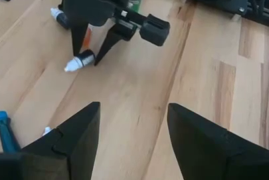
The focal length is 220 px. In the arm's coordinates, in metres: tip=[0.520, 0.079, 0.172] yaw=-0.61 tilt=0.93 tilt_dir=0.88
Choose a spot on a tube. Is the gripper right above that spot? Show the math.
Tube: at (77, 61)
Going straight down, the gripper lands at: (110, 168)
Offset right in the picture ~ -0.053 m
Offset up in the picture ~ 0.141 m
Picture right, in the arm's axes = (cos(yaw), sin(yaw)) = (cos(-0.61), sin(-0.61)) = (0.820, -0.573)
Picture up, in the arm's axes = (-sin(yaw), cos(yaw)) = (0.573, 0.820)
Move = offset right * picture right + offset up * picture up = -0.053 * (0.820, -0.573) + 0.141 * (0.573, 0.820) = (0.037, 0.146) m
New position = tip + move = (0.520, 0.079) + (0.037, 0.146) = (0.557, 0.225) m
Length of the move = sqrt(0.037**2 + 0.146**2) = 0.151 m
Lined up (within 0.02 m)? 0.151 >= 0.02, so no
